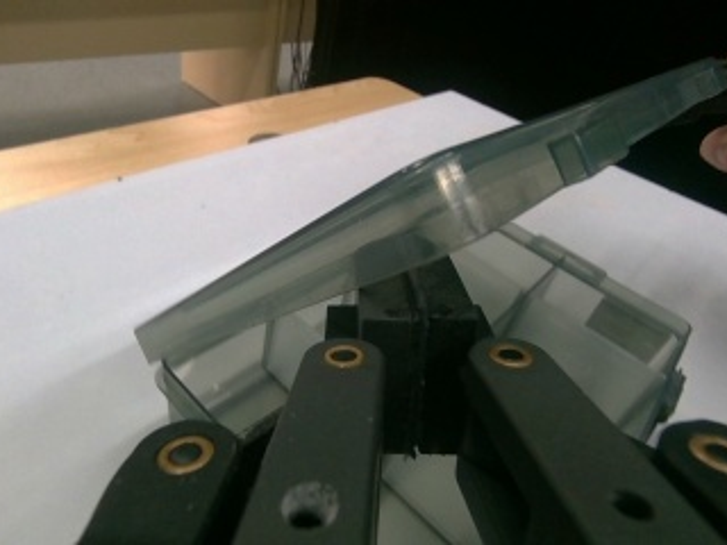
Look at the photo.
Please give distance of point (589, 257) from the lid at (455, 198). No need to be exact. Tell me briefly.
Answer:
It comes to 30 cm.
Please give distance of point (491, 353) from point (421, 144). No need to be exact. Tell me briefly.
Answer:
It comes to 38 cm.
Please give distance of point (464, 76) from point (725, 412). No need to be exact. Tell me briefly.
Answer:
It comes to 99 cm.
Please give distance of point (101, 203) from point (416, 289). No need to be exact. Tell me briefly.
Answer:
It comes to 25 cm.
Compute the depth of the lid at (455, 198) in camera coordinates. No need to be exact. Tell me briefly.
Answer:
About 8 cm.
